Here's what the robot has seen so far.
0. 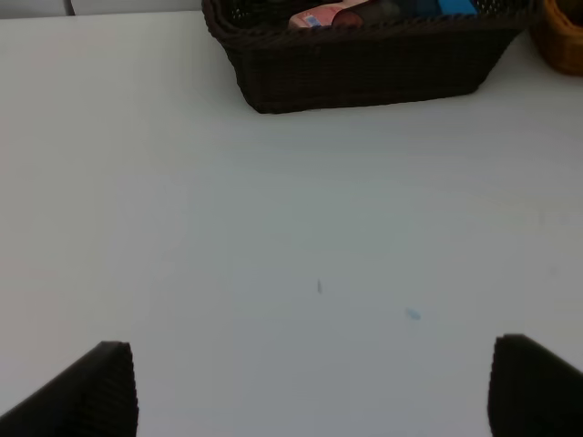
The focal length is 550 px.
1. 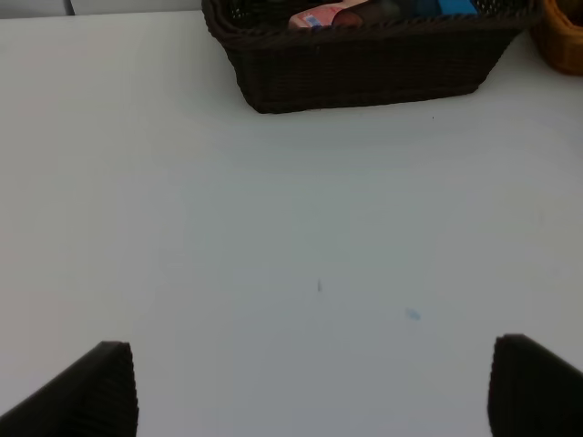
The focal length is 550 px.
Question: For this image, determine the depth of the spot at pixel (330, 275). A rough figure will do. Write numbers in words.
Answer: forty-two centimetres

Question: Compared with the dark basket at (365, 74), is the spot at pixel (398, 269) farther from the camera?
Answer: no

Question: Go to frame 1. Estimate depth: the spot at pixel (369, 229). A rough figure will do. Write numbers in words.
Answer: forty-five centimetres

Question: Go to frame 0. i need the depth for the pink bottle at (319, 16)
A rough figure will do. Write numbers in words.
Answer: fifty-eight centimetres

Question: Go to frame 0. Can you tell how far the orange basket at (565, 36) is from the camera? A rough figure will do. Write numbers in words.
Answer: fifty-four centimetres

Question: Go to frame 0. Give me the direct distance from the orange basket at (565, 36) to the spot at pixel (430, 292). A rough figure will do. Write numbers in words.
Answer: thirty-one centimetres

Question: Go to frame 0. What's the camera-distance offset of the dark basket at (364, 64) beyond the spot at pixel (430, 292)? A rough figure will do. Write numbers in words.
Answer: seven centimetres

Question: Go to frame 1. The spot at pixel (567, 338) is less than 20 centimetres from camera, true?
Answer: no

